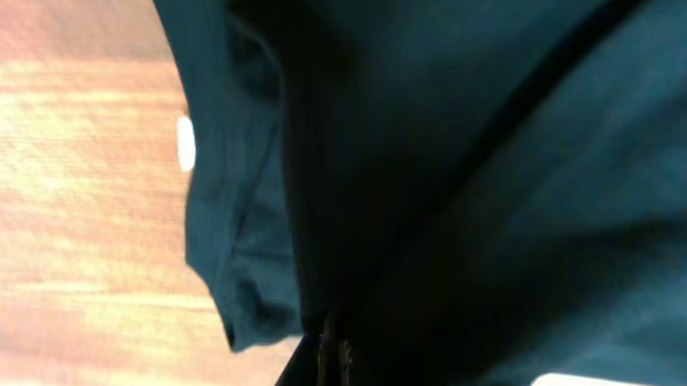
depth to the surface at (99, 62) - 192 millimeters
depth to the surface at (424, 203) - 200 millimeters
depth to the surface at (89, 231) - 267 millimeters
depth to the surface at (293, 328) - 265 millimeters
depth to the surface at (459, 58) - 164 millimeters
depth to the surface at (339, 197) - 199 millimeters
